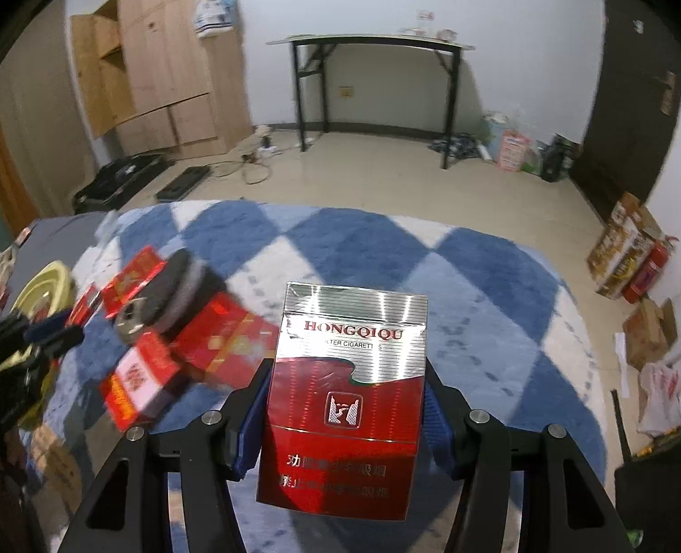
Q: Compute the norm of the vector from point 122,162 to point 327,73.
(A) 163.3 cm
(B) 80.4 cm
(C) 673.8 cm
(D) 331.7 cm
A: A
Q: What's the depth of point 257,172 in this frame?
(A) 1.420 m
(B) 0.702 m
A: A
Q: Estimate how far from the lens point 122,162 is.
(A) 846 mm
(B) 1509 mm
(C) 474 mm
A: B
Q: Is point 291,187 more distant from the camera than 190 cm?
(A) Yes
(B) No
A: B
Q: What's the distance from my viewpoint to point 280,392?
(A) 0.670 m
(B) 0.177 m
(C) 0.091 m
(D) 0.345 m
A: C
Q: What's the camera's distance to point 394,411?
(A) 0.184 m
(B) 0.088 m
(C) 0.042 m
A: B
